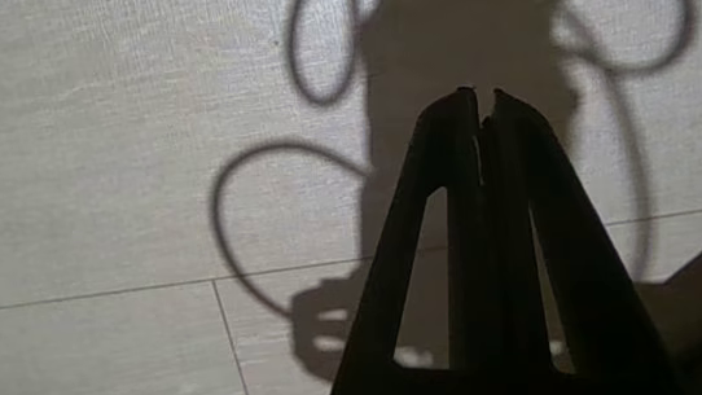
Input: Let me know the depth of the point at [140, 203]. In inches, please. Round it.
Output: 20 inches
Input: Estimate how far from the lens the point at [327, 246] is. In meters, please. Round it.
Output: 0.50 meters
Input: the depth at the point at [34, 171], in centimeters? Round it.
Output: 49 centimeters
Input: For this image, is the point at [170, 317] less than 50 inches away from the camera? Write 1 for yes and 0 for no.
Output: 1
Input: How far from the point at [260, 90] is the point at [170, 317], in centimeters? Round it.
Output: 16 centimeters
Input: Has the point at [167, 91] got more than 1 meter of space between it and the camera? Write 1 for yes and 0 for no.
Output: 0
